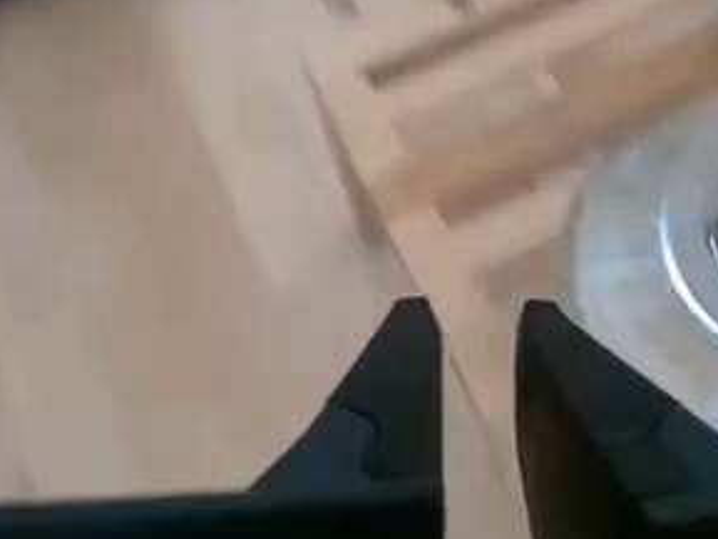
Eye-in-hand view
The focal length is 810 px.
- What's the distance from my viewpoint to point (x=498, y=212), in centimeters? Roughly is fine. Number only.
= 24
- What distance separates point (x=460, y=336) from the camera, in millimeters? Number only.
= 233
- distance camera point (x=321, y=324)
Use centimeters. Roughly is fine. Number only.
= 41
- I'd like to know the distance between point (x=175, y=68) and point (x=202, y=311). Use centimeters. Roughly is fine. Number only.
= 15
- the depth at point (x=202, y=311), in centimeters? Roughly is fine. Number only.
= 42
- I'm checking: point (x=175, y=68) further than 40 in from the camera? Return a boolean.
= False
